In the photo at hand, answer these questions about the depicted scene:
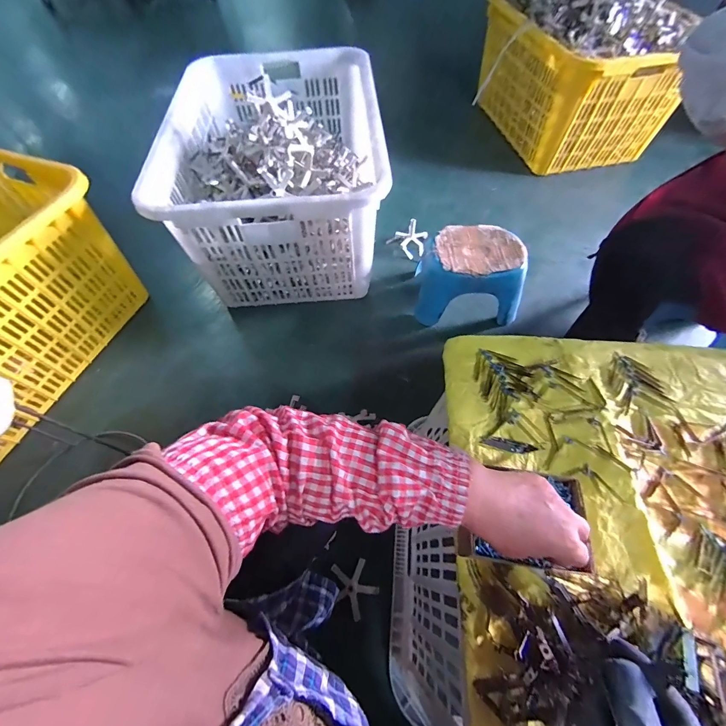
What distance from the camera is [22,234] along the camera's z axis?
2.355 ft

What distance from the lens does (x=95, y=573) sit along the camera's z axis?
15.7cm

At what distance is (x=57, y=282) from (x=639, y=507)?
1.20 meters

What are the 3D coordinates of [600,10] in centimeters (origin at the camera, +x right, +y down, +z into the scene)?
(78.0, -115.7, 112.1)

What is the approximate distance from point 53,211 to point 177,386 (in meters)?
0.49

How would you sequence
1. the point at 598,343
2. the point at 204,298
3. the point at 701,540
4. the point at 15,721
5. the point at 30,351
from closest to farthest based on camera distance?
the point at 15,721 < the point at 701,540 < the point at 598,343 < the point at 30,351 < the point at 204,298

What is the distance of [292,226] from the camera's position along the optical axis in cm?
83.3

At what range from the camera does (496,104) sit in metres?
1.51

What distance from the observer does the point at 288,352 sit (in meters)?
1.10

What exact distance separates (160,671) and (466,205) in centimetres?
151.5

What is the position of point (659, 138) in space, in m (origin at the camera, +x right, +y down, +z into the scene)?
(1.189, -0.902, 1.369)

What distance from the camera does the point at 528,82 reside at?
132.5cm

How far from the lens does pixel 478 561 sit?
39.2 centimetres

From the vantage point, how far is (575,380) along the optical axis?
19.44 inches

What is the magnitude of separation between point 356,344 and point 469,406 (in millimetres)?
634

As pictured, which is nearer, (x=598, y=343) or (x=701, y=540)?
(x=701, y=540)

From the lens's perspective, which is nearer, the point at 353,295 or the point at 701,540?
the point at 701,540

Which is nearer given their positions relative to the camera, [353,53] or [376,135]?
[376,135]

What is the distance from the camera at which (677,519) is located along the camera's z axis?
416 mm

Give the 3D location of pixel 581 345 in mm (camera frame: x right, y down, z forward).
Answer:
(331, -26, 515)

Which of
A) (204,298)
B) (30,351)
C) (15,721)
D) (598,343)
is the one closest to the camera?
(15,721)

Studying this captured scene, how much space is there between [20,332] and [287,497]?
892 millimetres

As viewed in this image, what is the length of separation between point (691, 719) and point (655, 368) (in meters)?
0.42
